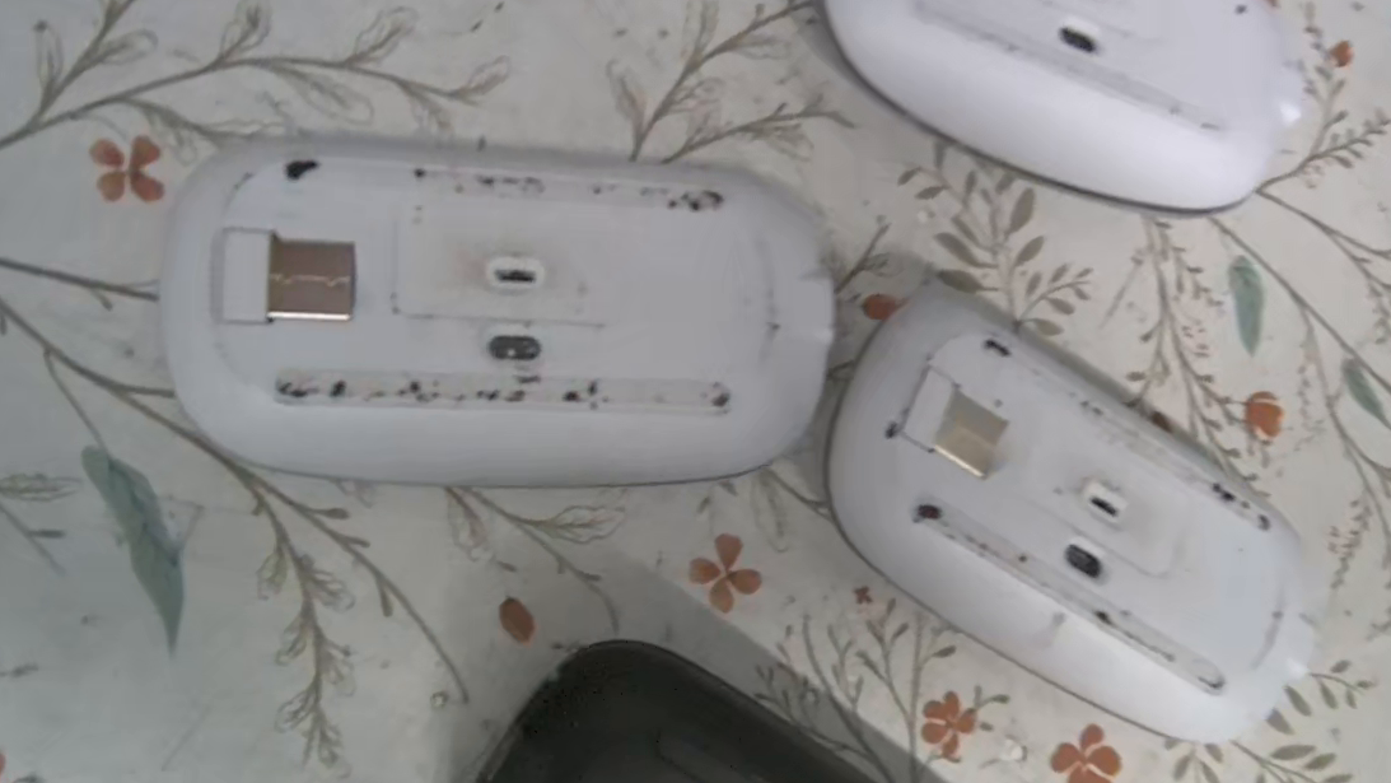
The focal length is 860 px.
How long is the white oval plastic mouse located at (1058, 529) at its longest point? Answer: approx. 10.8 centimetres
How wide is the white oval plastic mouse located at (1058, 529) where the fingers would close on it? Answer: approx. 5.4 centimetres
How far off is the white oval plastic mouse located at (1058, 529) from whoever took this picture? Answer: approx. 16.7 centimetres
